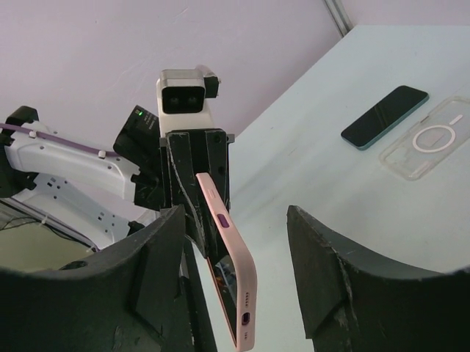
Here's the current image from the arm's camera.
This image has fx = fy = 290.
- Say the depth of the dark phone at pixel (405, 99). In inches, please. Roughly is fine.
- around 20in
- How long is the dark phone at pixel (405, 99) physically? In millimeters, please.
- around 147mm
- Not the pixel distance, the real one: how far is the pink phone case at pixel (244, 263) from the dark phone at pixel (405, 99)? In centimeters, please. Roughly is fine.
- around 49cm
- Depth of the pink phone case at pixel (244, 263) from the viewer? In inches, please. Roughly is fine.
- around 6in
